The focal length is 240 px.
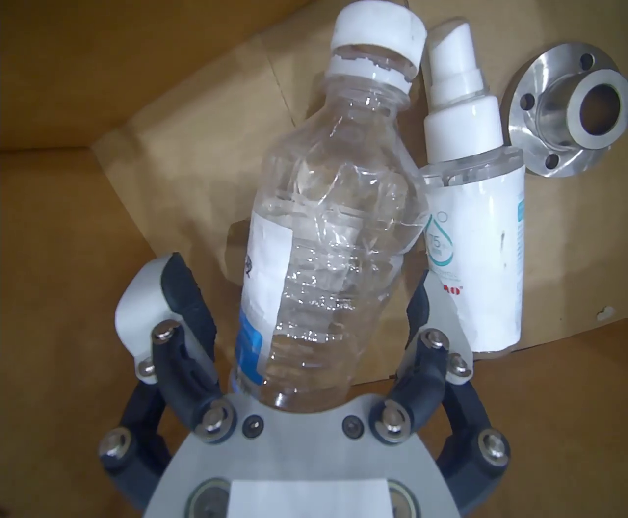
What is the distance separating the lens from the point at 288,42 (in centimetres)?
10.8

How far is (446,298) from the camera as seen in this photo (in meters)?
0.105

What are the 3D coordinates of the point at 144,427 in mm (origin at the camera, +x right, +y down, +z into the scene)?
(-50, 52, 69)

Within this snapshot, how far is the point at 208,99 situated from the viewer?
120 millimetres

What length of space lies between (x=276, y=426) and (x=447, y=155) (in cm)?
13.1

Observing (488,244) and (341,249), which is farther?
(488,244)

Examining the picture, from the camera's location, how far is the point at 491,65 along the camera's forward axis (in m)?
0.098

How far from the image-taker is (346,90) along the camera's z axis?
0.267ft

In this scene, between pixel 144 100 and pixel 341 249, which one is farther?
pixel 144 100

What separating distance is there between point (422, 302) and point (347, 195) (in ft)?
0.216

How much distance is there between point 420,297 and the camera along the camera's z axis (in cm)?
11.0

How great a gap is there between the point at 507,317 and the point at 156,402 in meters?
0.163

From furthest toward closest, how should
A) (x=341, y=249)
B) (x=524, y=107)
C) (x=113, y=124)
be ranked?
(x=113, y=124) → (x=524, y=107) → (x=341, y=249)

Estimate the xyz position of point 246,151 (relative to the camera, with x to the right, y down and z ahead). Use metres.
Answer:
(-0.033, -0.060, 0.127)

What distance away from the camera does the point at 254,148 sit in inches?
4.97

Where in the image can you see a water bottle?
(317, 237)

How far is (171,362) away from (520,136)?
17.9 centimetres

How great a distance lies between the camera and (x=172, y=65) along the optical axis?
10.6cm
